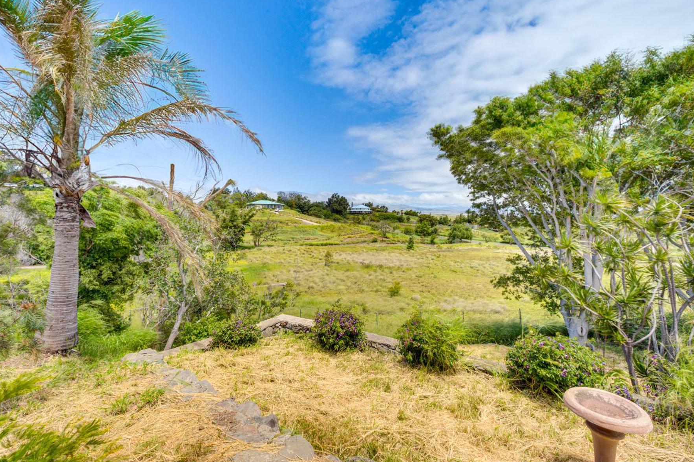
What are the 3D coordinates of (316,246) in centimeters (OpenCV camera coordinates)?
(-331, 161, 2906)

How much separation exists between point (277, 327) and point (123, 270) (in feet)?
18.8

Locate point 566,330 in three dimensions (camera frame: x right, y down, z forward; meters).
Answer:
(9.70, 4.42, 12.55)

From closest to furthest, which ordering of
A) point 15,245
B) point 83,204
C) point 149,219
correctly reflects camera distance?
point 15,245, point 83,204, point 149,219

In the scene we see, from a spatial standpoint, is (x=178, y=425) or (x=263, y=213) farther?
(x=263, y=213)

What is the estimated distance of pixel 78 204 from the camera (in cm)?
432

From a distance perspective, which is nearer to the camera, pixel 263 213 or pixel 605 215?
pixel 605 215

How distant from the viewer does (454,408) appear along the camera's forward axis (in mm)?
3589

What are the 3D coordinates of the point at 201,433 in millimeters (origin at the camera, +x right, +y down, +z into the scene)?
(-1431, 1981, 2681)

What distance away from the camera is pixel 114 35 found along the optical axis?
412 centimetres

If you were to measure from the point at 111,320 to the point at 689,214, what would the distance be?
509 inches

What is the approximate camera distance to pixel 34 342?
4179mm

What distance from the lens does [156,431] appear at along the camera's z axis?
264 cm

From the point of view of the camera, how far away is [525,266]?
11031mm

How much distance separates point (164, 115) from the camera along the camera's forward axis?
4.28m

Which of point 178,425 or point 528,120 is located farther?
point 528,120

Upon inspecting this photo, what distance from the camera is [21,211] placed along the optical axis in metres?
6.45

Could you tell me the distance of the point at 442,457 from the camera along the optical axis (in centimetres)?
273

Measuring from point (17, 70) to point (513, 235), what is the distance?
12.5 m

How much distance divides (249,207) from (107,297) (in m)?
10.8

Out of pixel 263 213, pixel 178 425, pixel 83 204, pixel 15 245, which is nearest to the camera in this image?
pixel 178 425

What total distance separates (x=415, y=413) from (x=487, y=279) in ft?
60.2

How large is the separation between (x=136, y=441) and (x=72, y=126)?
458cm
